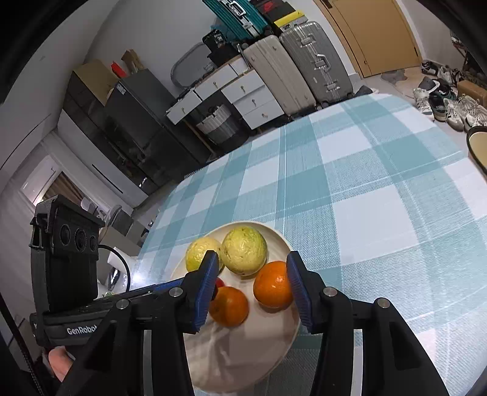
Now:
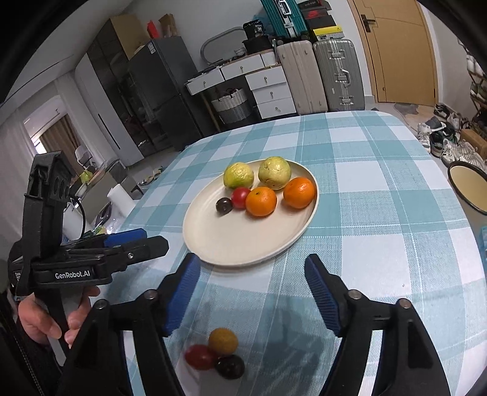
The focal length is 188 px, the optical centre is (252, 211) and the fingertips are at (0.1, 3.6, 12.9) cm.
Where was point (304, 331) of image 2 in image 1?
out of view
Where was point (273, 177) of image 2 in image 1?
[237, 266]
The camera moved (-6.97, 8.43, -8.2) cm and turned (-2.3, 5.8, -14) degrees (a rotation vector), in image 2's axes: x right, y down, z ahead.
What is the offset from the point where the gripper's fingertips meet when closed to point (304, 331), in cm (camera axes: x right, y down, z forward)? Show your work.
In image 1: out of view, so can't triangulate
Depth ≈ 13.9 cm
Right of the camera ≈ 4.7 cm
Down from the camera ≈ 10.9 cm
From the fingertips = (right, down, depth) − fingertips = (4.7, 10.9, 13.9) − (0.1, 3.6, 12.9) = (4.6, 7.3, 1.0) cm
Between the fingers? no
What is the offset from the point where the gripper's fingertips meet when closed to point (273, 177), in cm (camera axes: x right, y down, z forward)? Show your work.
In image 1: (237, 266)
Lens distortion: small
Without the rotation = (237, 266) rotated by (2.3, -5.8, 14) degrees = (206, 251)
Shift in y = 251 − 177 = 74 px
Pixels from centre = 251 − 211 = 40 px
Depth = (focal length × move down − pixels from centre × move ahead) / shift = (188 × 8.43 − 40 × (-8.2)) / 74 = (1584.84 − (-328)) / 74 = 1912.84 / 74 = 25.8 cm
Right of the camera = (x − centre x) × depth / focal length = (273 − 252) × 25.8 / 188 = 2.9 cm
Down from the camera = (y − centre y) × depth / focal length = (177 − 211) × 25.8 / 188 = -4.7 cm
From the fingertips = (right, down, depth) − fingertips = (2.9, -4.7, 25.8) − (0.1, 3.6, 12.9) = (2.8, -8.3, 12.9) cm
Between the fingers? no
